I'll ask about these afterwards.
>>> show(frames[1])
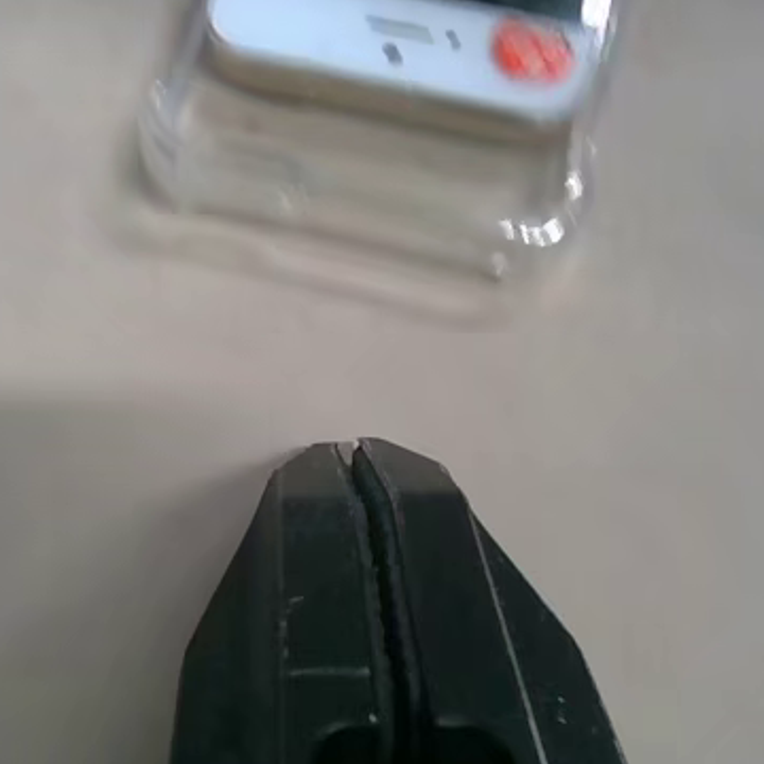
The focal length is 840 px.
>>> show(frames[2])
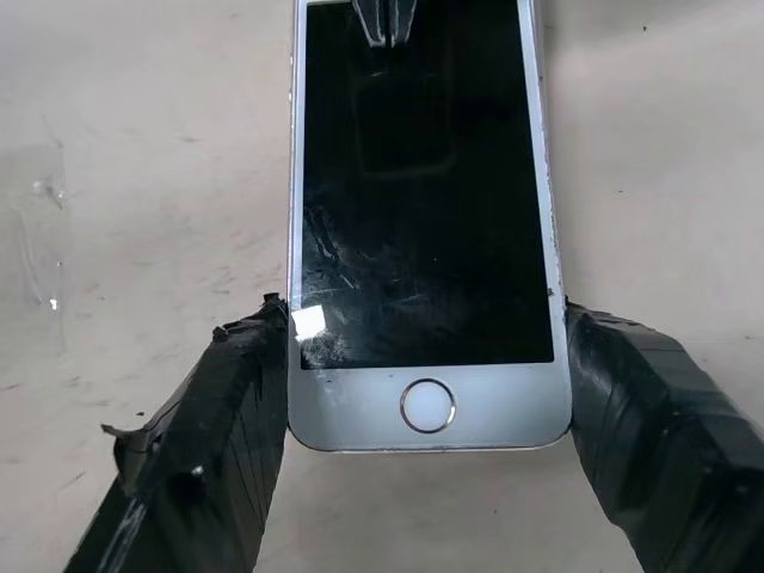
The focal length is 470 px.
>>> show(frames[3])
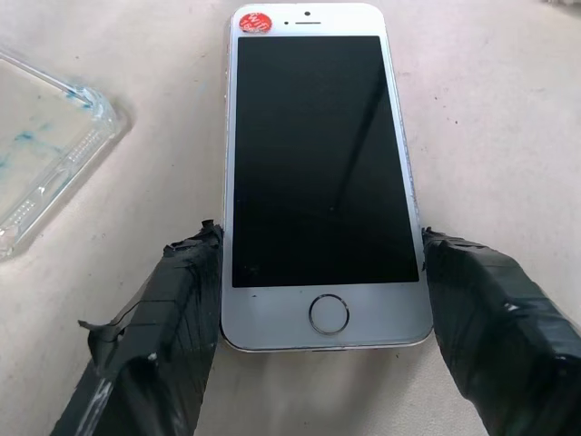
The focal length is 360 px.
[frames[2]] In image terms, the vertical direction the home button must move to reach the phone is up.
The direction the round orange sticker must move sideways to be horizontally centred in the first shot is left.
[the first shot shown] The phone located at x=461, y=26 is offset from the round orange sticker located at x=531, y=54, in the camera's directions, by 0.9 cm to the left, 0.4 cm up and 0.1 cm forward.
